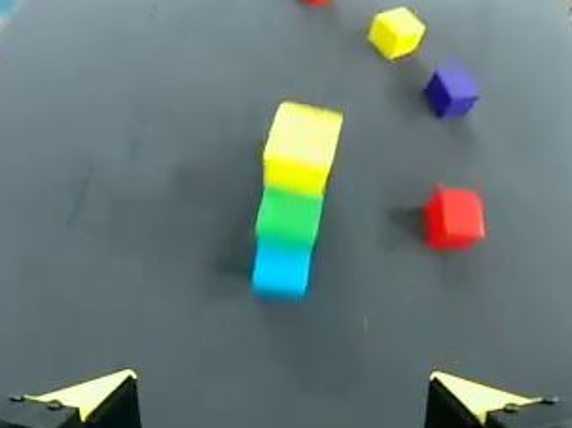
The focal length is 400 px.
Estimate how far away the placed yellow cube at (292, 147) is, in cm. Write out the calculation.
Actual size ≈ 3.0 cm
Edges: (268, 141), (332, 157)
Size in pixels = √((332 − 268)² + (157 − 141)²) = 66 px
Distance = focal length × actual size ÷ size in pixels = 400 × 3.0 ÷ 66 = 18.2 cm
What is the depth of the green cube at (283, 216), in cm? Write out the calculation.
Actual size ≈ 3.2 cm
Edges: (258, 212), (319, 223)
Size in pixels = √((319 − 258)² + (223 − 212)²) = 62 px
Distance = focal length × actual size ÷ size in pixels = 400 × 3.2 ÷ 62 = 20.6 cm
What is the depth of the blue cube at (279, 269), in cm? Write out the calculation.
Actual size ≈ 3.1 cm
Edges: (254, 265), (308, 274)
Size in pixels = √((308 − 254)² + (274 − 265)²) = 55 px
Distance = focal length × actual size ÷ size in pixels = 400 × 3.1 ÷ 55 = 22.5 cm
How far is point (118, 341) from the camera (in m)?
0.235
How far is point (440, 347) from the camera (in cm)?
24.2
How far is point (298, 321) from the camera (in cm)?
24.5
